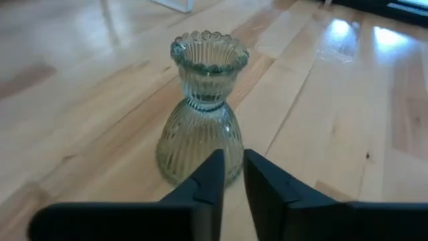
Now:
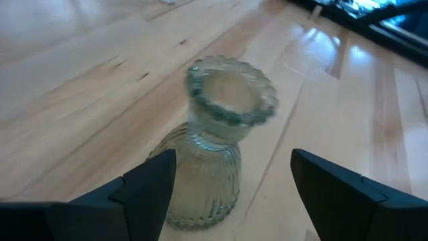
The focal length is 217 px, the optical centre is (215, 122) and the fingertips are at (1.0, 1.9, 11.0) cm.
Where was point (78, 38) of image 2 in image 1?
[112, 49]
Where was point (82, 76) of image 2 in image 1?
[117, 74]
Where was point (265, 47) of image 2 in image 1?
[275, 37]
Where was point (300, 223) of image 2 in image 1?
[310, 175]
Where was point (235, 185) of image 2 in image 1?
[238, 143]
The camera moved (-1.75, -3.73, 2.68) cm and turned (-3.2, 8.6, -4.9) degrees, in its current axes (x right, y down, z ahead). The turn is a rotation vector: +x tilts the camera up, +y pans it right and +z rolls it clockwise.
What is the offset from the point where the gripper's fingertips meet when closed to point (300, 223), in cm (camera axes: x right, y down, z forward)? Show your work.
In image 1: (310, 175)
Lens distortion: small
With the camera's turn undone = (310, 175) rotated by (3.2, -8.6, 4.9) degrees = (268, 166)
Shift in y = 166 - 223 = -57 px
Pixels from centre = 166 - 122 = 44 px
Depth = (focal length * move down - pixels from centre * move ahead) / shift = (217 * (-3.73) - 44 * 2.68) / (-57) = (-809.41 - 117.92) / (-57) = -927.33 / (-57) = 16.3 cm
Right of the camera = (x - centre x) * depth / focal length = (300 - 215) * 16.3 / 217 = 6.4 cm
Down from the camera = (y - centre y) * depth / focal length = (223 - 122) * 16.3 / 217 = 7.6 cm
From the fingertips = (right, down, depth) - fingertips = (6.4, 7.6, 16.3) - (1.0, 1.9, 11.0) = (5.4, 5.7, 5.3) cm
Is that point where the fingertips would close? no
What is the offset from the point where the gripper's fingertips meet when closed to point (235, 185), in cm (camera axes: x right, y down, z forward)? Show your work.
In image 1: (238, 143)
Lens distortion: small
With the camera's turn undone = (238, 143) rotated by (3.2, -8.6, 4.9) degrees = (204, 131)
Shift in y = 131 - 185 = -54 px
Pixels from centre = 131 - 122 = 9 px
Depth = (focal length * move down - pixels from centre * move ahead) / shift = (217 * (-3.73) - 9 * 2.68) / (-54) = (-809.41 - 24.12) / (-54) = -833.53 / (-54) = 15.4 cm
Right of the camera = (x - centre x) * depth / focal length = (235 - 215) * 15.4 / 217 = 1.4 cm
Down from the camera = (y - centre y) * depth / focal length = (185 - 122) * 15.4 / 217 = 4.5 cm
From the fingertips = (right, down, depth) - fingertips = (1.4, 4.5, 15.4) - (1.0, 1.9, 11.0) = (0.4, 2.6, 4.4) cm
Is that point where the fingertips would close? no
